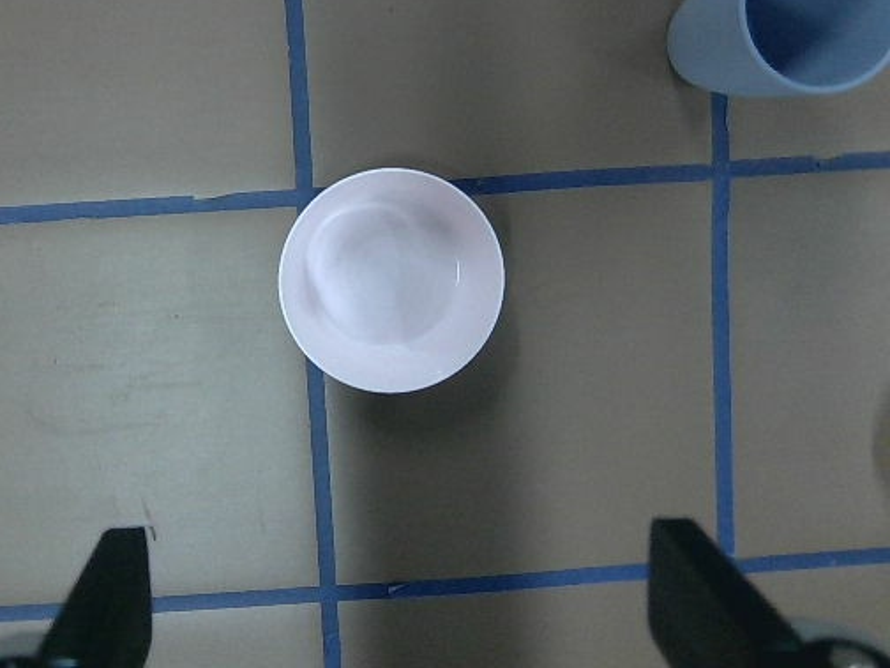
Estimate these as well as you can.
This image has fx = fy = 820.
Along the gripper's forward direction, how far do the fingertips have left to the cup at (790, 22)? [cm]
29.3
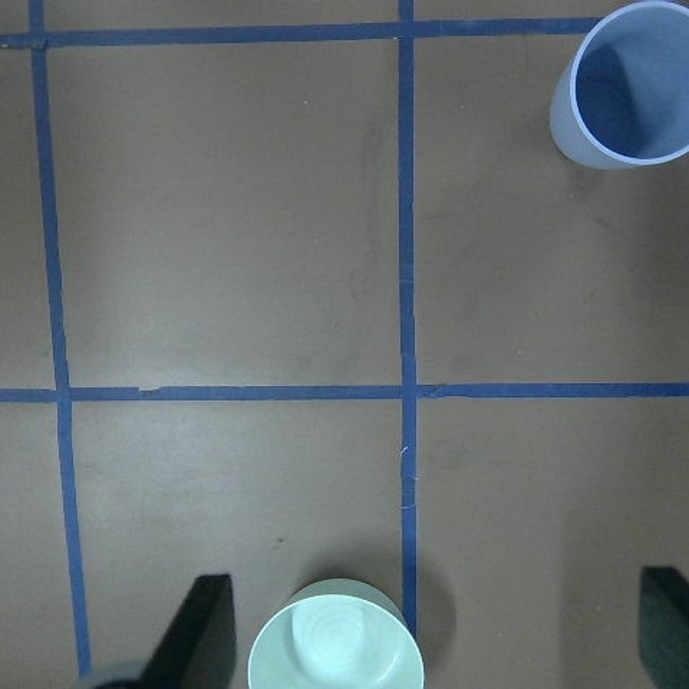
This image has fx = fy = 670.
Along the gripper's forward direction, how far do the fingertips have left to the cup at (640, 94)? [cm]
28.0
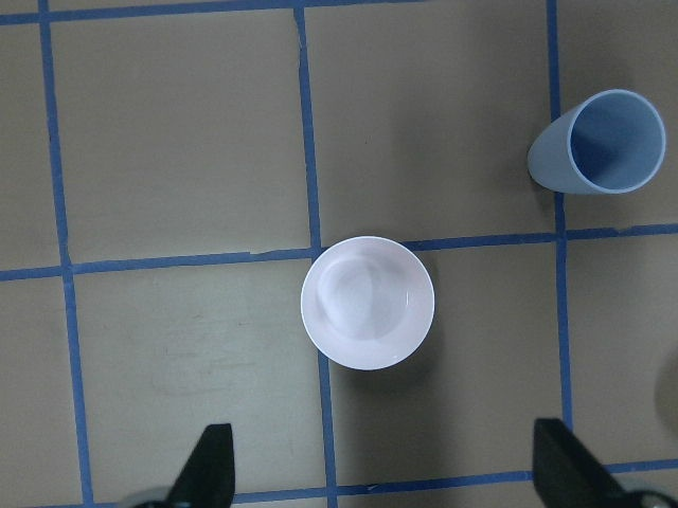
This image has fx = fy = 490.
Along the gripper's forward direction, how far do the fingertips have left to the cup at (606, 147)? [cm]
29.4
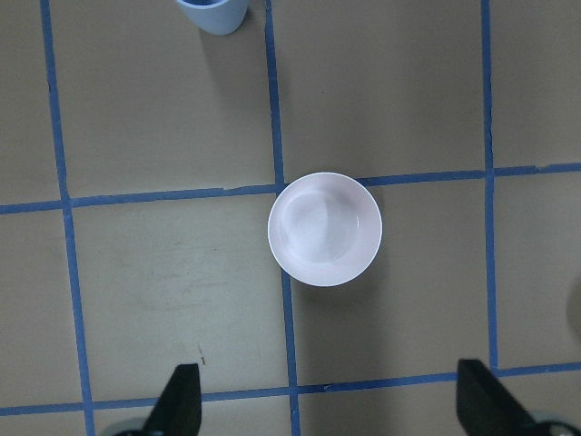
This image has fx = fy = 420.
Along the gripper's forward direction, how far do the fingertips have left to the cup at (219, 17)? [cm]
26.2
